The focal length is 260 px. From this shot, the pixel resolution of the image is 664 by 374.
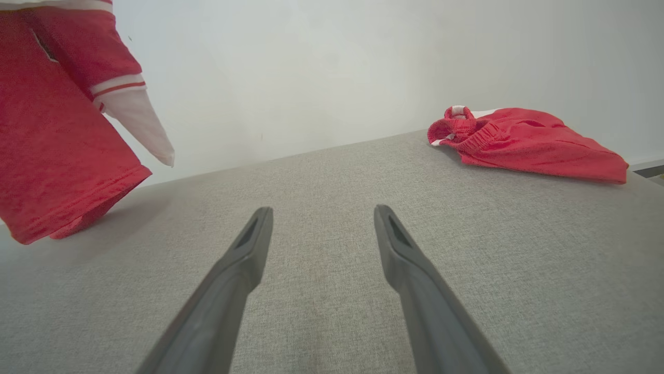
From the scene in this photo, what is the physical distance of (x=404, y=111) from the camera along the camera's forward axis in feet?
1.91

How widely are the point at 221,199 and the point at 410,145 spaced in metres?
0.28

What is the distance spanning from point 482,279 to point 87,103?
17.57 inches

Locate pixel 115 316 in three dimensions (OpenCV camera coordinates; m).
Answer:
(-0.183, 0.092, 0.205)

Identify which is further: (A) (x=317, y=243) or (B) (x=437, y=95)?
(B) (x=437, y=95)

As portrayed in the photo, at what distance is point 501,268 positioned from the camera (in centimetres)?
18.8

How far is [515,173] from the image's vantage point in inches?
10.96

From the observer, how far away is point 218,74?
51.9 cm

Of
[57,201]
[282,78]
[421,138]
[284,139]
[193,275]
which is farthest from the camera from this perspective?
[284,139]

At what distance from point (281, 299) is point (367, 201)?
0.13 m

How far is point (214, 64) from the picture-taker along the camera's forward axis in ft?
1.67

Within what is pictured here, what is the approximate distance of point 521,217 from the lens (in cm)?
22.4

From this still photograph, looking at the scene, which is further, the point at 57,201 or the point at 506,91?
the point at 506,91

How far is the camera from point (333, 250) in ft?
0.74

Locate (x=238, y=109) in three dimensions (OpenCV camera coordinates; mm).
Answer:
(-209, -214, 557)

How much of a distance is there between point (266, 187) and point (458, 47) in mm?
498

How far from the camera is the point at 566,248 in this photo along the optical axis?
192 millimetres

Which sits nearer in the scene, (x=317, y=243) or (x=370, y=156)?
(x=317, y=243)

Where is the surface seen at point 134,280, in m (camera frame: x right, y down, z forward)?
(-0.188, 0.070, 0.233)

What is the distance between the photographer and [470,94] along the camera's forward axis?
570mm

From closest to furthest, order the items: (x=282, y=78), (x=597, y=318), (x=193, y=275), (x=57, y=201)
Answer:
(x=597, y=318) → (x=193, y=275) → (x=57, y=201) → (x=282, y=78)

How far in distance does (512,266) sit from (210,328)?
8.20 inches

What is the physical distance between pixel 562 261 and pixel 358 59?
0.50 metres
